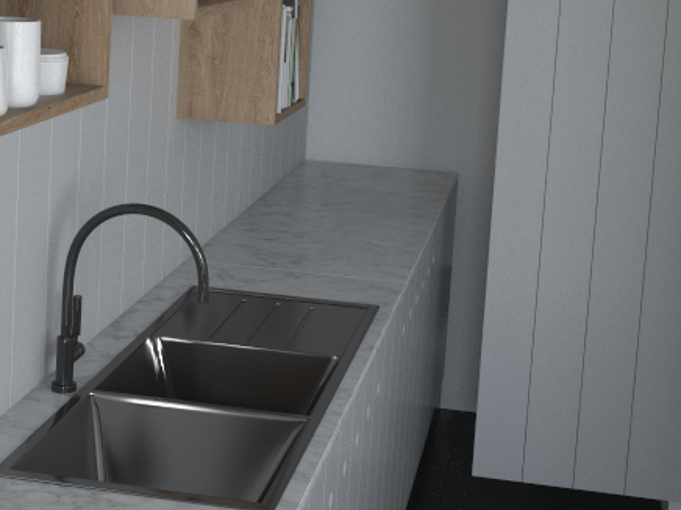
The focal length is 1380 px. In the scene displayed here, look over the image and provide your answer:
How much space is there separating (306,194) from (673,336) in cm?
122

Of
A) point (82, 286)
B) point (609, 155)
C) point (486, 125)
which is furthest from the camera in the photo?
point (486, 125)

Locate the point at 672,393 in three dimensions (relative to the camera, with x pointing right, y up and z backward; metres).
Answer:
(0.98, -0.40, -4.20)

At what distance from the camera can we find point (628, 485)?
4.29 m

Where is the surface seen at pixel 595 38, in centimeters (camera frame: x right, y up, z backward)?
(74, 63, -400)

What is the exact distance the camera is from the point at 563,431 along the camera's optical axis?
4287 millimetres

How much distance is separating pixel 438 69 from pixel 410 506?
158cm

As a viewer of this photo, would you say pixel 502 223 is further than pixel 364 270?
Yes

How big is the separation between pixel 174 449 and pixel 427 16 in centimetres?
274

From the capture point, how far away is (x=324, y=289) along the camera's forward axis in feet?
11.1

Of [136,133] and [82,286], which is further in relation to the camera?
[136,133]

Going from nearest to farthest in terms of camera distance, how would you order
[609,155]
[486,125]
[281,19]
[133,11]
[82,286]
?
[133,11] → [82,286] → [281,19] → [609,155] → [486,125]

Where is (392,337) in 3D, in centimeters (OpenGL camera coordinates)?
(12, -19, -329)

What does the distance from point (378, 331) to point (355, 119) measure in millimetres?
2091

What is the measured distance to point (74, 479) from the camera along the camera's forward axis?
86.3 inches

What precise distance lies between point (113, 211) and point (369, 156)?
8.72 feet

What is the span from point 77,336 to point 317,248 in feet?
4.08

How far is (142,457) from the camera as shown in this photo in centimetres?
254

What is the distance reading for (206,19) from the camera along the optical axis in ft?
10.7

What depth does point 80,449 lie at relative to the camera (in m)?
2.49

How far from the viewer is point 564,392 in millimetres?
4256

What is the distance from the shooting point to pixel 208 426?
8.32ft

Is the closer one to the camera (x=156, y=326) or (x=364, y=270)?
(x=156, y=326)
